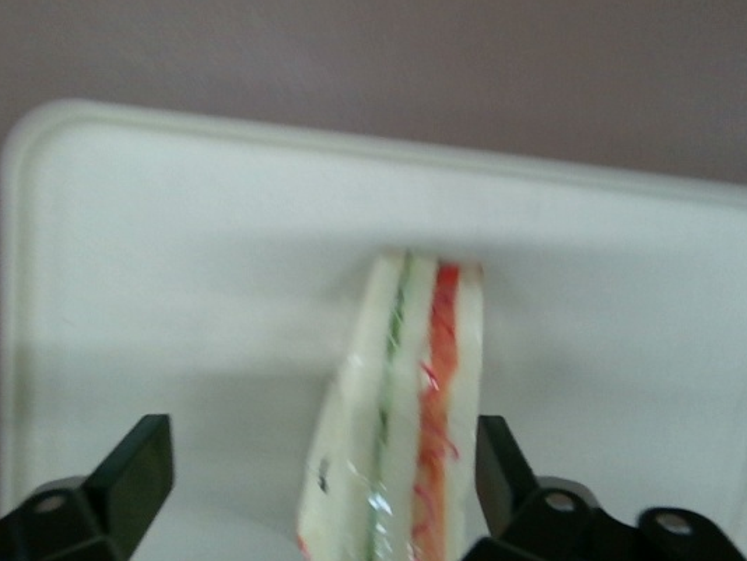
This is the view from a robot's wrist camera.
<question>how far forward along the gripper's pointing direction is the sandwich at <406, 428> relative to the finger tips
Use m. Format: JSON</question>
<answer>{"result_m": 0.024}</answer>
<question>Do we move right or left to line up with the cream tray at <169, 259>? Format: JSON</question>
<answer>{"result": "left"}</answer>
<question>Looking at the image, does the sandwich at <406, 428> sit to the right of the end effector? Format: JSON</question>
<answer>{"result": true}</answer>
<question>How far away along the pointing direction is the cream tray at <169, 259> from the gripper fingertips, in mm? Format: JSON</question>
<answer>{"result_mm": 91}</answer>
